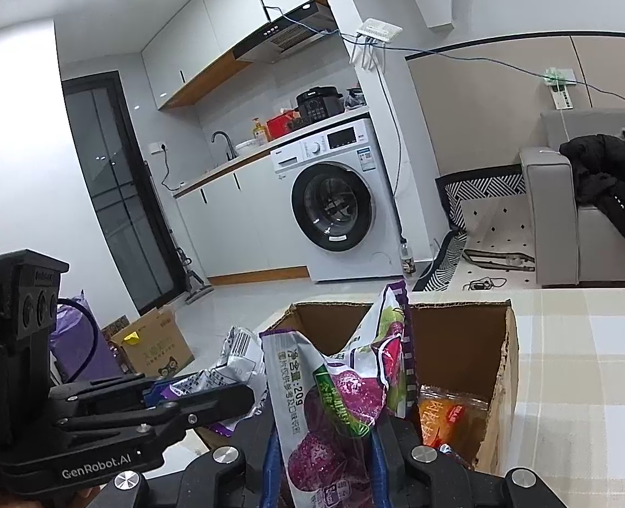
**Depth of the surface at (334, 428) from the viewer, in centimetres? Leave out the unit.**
8.9

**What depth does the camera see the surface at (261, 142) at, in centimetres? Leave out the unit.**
218.7

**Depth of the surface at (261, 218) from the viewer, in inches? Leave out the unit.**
85.6

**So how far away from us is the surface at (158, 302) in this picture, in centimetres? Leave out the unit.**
251.1

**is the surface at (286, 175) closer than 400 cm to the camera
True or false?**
True

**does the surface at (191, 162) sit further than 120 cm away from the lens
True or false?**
True

